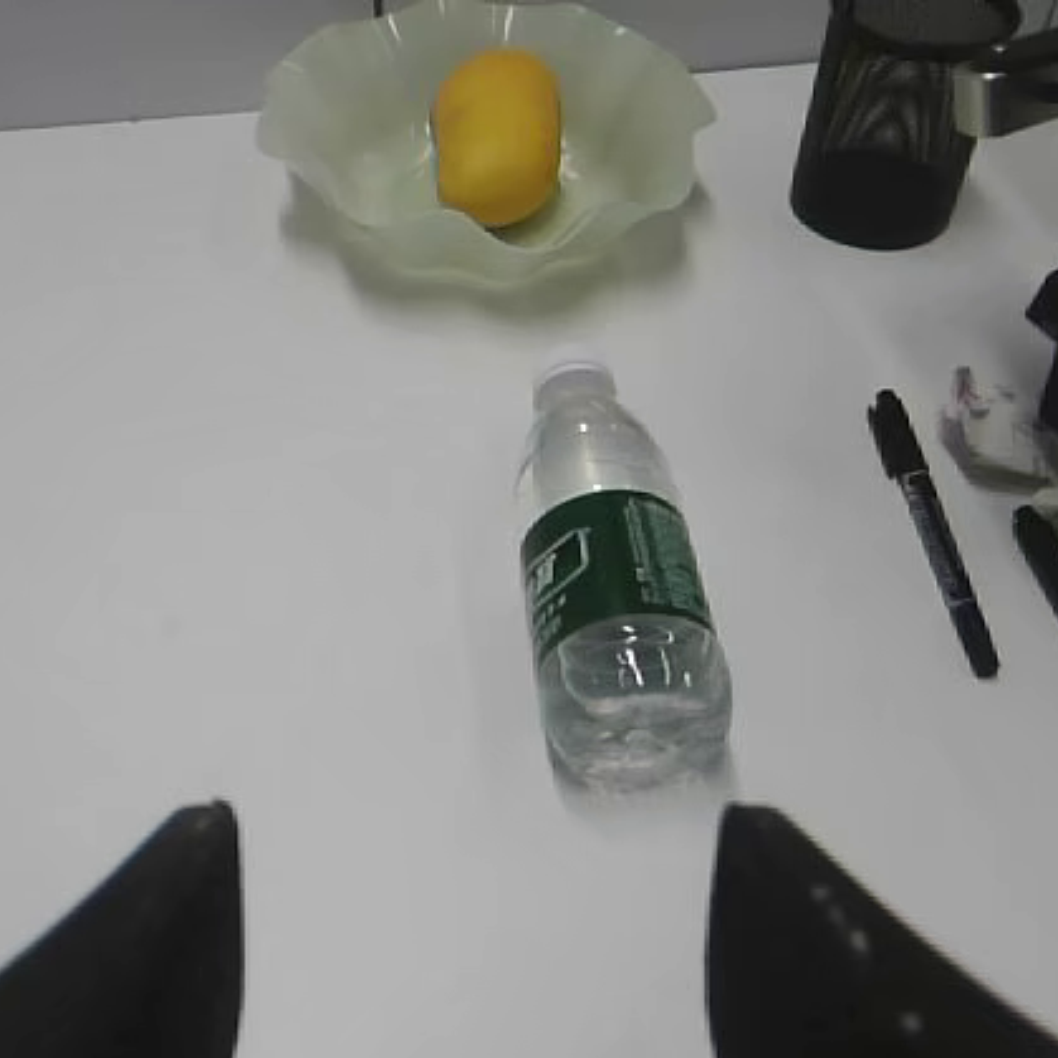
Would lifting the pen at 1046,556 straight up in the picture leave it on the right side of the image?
yes
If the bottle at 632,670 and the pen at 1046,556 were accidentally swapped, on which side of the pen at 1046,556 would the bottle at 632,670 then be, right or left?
right
